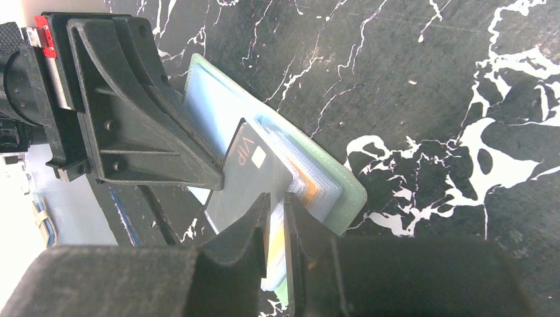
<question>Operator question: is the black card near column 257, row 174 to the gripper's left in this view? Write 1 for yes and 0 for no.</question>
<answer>1</answer>
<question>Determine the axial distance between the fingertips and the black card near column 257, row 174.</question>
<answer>The black card near column 257, row 174 is 0.021 metres ahead.</answer>
